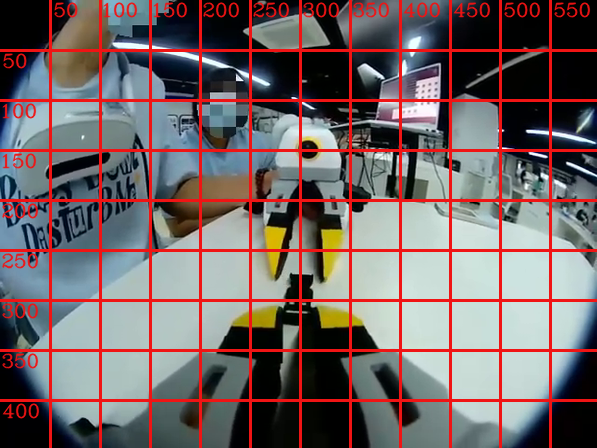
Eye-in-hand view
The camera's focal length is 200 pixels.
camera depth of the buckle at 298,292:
144mm
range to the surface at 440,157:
3784mm
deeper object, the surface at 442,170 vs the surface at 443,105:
The surface at 442,170
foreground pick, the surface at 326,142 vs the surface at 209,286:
The surface at 209,286
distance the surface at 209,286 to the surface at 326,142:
198mm
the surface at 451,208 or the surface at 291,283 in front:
The surface at 291,283
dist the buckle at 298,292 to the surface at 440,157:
5336mm
